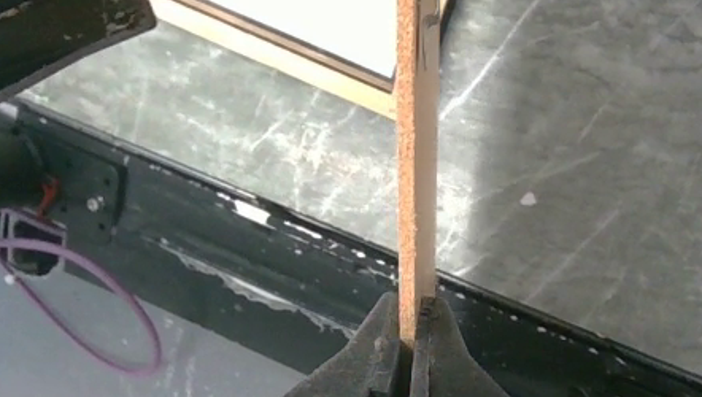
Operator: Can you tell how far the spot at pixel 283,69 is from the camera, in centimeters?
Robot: 49.3 cm
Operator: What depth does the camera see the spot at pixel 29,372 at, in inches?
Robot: 27.4 in
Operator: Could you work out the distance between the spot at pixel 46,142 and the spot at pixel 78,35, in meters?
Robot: 0.392 m
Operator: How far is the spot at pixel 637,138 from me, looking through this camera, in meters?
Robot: 0.415 m
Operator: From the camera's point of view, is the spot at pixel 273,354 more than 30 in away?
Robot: no
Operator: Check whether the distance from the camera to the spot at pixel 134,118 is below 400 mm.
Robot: no
